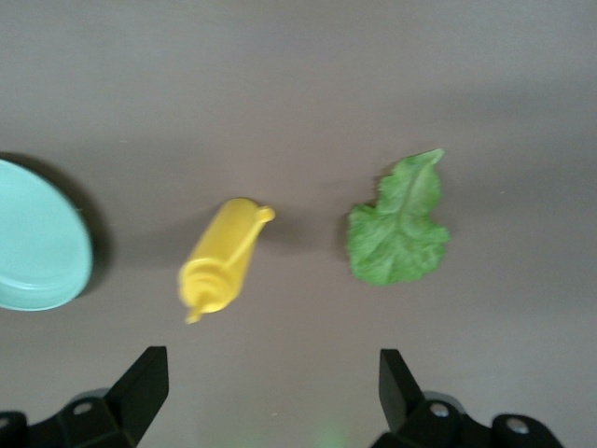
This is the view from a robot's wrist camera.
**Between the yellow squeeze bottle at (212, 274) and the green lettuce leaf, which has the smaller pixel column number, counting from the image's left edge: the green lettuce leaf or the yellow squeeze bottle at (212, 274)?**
The yellow squeeze bottle

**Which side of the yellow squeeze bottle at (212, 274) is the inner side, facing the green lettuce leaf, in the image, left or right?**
Right

